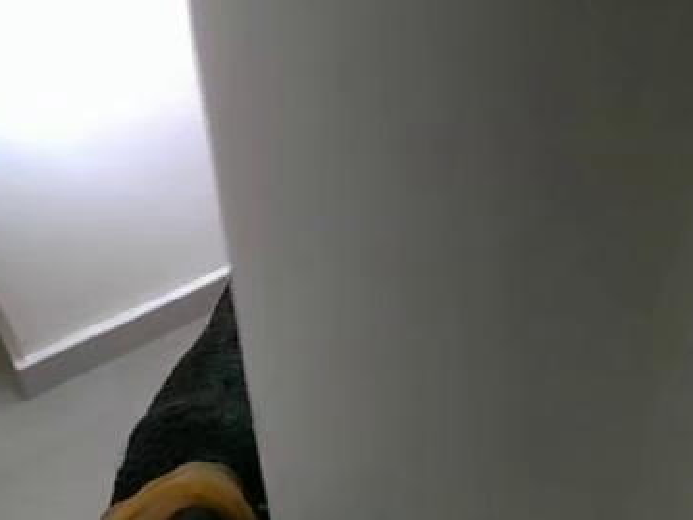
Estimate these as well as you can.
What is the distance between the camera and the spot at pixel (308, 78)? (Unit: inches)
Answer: 2.0 in
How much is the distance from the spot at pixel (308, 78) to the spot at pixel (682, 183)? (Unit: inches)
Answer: 1.0 in
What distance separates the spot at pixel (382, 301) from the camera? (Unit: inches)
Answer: 2.1 in
